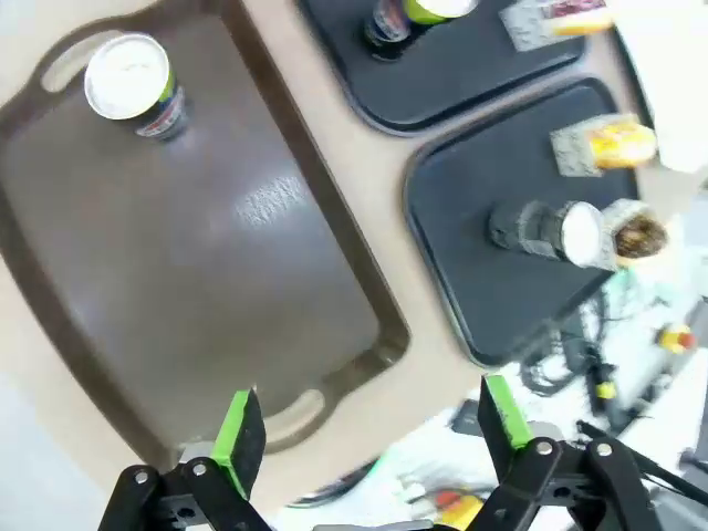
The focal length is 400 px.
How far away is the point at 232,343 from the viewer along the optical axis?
0.35 metres

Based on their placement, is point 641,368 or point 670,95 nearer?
point 670,95

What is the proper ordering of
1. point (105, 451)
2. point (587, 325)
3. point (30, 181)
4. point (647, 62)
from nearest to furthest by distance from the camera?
point (30, 181)
point (105, 451)
point (647, 62)
point (587, 325)

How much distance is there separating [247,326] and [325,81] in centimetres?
22.9

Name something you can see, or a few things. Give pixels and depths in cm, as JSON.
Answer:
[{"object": "brown tray", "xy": [243, 287], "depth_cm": 34.1}]

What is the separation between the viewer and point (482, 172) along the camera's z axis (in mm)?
384

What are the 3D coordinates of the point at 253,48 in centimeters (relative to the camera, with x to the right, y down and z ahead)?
(-8.5, -18.9, 29.7)

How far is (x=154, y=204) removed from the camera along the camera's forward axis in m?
0.30

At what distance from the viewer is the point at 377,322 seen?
1.262ft

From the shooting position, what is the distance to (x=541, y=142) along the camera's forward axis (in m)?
0.40

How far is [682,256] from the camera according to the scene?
0.75m

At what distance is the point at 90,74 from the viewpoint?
0.17m

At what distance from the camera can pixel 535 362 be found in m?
0.64

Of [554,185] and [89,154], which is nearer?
[89,154]

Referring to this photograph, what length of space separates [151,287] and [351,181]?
0.20 metres

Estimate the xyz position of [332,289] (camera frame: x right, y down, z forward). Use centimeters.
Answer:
(-2.0, 1.7, 36.4)

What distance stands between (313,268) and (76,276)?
0.712ft

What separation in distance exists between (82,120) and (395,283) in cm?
32.7
